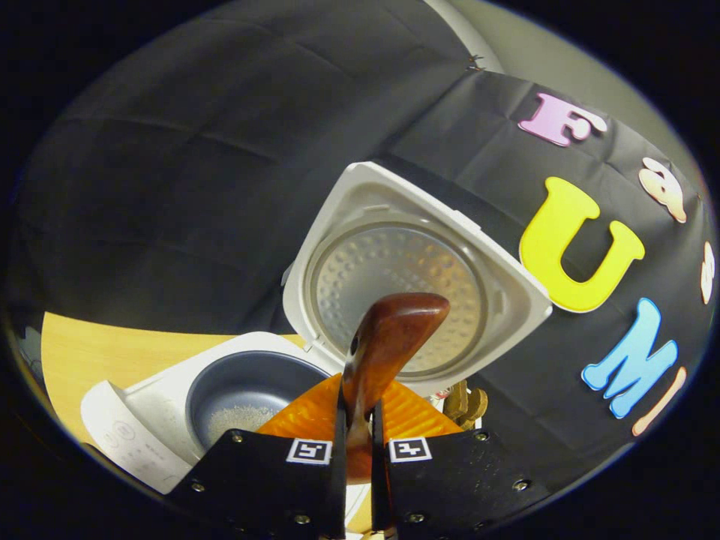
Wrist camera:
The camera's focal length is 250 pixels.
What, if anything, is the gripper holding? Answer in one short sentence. The gripper is holding a brown wooden object that looks like a handle.
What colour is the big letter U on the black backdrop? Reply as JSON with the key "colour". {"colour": "yellow"}
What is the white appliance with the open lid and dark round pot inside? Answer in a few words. A rice cooker
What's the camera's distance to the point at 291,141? 65.9 centimeters
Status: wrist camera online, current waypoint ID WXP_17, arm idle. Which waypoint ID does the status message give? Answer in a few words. WXP_17
